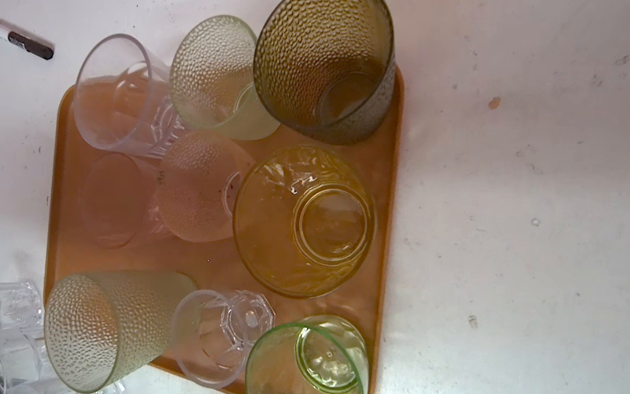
Input: does the spot at (197, 39) sit further than 12 centimeters away from the lens
True or false?
Output: True
Input: How far does the spot at (460, 331) lie from the point of view of this shot?
Output: It's 26.9 centimeters away.
Input: Please report the distance between the lens and the spot at (495, 333).
Output: Looks like 26.3 centimeters.
Input: Is the spot at (565, 200) less than 12 centimeters from the camera? True or false?
Output: False
